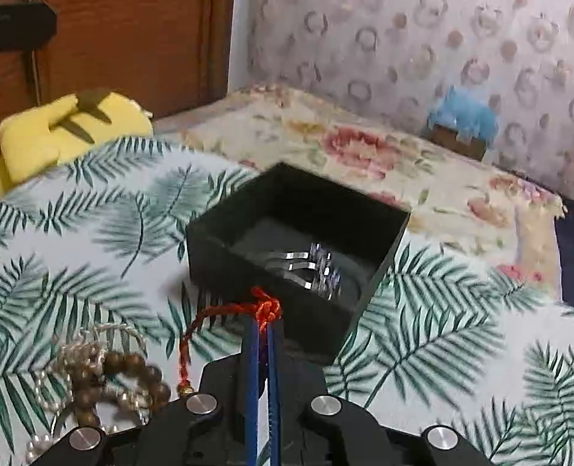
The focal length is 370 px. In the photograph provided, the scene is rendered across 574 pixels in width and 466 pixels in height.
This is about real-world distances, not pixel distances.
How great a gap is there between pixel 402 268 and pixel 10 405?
332 mm

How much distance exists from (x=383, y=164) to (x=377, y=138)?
7.53 inches

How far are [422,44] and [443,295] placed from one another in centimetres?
192.1

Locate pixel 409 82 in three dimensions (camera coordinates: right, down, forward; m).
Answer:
(0.702, -0.848, 1.909)

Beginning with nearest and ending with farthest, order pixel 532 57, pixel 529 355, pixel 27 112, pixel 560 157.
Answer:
1. pixel 529 355
2. pixel 27 112
3. pixel 532 57
4. pixel 560 157

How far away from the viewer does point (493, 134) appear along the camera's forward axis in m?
1.73

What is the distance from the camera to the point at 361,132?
131.7 centimetres

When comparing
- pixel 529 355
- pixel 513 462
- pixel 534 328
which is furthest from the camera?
pixel 534 328

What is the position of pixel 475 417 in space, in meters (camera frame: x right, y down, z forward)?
(0.134, 0.127, 0.213)

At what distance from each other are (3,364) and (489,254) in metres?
0.96

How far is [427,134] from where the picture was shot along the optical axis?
6.096 ft

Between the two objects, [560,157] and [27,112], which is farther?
[560,157]

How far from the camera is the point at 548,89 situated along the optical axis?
1520 mm

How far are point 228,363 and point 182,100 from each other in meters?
1.38

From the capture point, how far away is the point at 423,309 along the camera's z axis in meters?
0.29

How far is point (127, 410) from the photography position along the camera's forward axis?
193mm

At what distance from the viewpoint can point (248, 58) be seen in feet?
7.39

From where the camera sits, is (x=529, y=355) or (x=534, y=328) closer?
(x=529, y=355)

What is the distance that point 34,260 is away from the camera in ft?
0.91

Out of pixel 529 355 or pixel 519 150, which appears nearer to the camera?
pixel 529 355

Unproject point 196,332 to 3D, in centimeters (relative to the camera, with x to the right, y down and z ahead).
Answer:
(-6.3, 7.0, 25.0)

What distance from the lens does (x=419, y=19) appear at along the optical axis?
1.69m

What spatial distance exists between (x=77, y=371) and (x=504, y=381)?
302 millimetres
